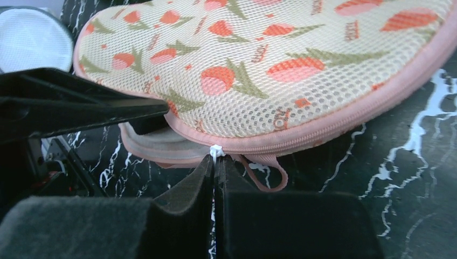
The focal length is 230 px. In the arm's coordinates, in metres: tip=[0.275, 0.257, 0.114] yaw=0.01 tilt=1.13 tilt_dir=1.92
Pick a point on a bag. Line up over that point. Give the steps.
Bag: pixel (273, 72)
Going straight down, the gripper lands at: (275, 160)
Offset right in the picture ≈ 0.036 m
Offset up in the picture ≈ 0.055 m
Picture right, in the arm's axes = (cos(yaw), sin(yaw)) = (cos(0.01), sin(0.01)) = (1.000, 0.010)
Picture up, in the arm's axes = (-sin(yaw), cos(yaw)) = (-0.010, 1.000)
Move = offset right × picture right + offset up × picture up = 0.036 × (1.000, 0.010) + 0.055 × (-0.010, 1.000) = (0.035, 0.055) m
Target = tip + move = (0.275, 0.257) + (0.035, 0.055) = (0.310, 0.312) m
Length of the move = √(0.035² + 0.055²) = 0.065 m
Lined up before the move (within 0.02 m)? 0.065 ≥ 0.02, so no
